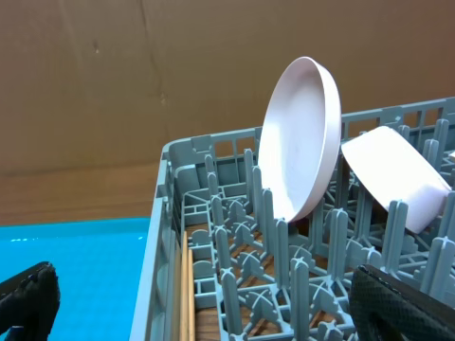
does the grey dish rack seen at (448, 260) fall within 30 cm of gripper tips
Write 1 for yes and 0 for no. 1
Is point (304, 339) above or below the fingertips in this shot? Point (304, 339) appears below the fingertips in the shot.
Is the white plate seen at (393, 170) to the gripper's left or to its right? right
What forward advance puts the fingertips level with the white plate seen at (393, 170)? Still 19.0 cm.
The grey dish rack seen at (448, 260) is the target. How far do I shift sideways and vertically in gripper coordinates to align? Move 17.3 cm right and 7.7 cm down.
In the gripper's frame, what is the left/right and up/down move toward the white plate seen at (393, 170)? Go 17.8 cm right and 5.0 cm down.
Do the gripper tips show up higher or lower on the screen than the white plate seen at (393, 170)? In the image, the gripper tips appear lower than the white plate seen at (393, 170).
